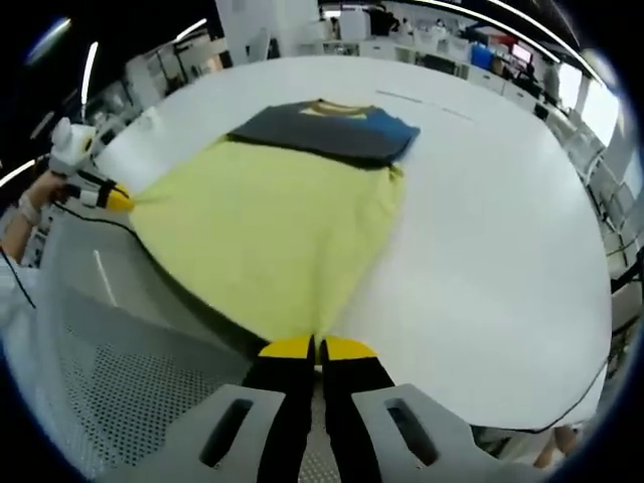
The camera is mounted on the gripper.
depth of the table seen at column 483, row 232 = 7.7 in
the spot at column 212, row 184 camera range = 10.2 in
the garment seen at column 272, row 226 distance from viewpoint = 8.1 in
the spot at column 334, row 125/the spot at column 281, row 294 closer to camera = the spot at column 281, row 294
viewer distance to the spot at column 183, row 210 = 9.2 in
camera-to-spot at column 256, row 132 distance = 12.9 in
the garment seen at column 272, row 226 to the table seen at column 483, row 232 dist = 9.4 in
